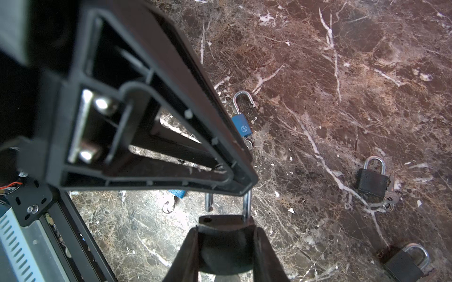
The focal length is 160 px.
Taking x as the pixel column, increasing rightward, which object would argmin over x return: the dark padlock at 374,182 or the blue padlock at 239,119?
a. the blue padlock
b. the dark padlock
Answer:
a
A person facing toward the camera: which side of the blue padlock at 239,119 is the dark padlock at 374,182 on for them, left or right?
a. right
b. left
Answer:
b
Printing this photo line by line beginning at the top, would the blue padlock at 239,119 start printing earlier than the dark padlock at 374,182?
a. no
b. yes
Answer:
b
